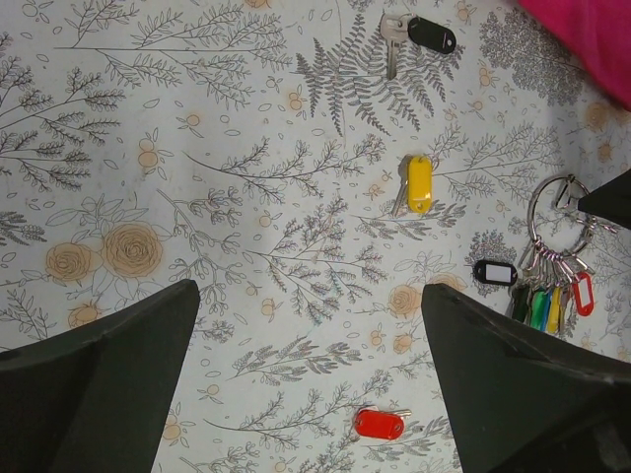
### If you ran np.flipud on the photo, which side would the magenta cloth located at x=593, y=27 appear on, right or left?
right

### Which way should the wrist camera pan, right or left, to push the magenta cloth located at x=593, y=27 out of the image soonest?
left

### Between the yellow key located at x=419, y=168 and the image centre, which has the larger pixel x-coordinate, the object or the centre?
the object

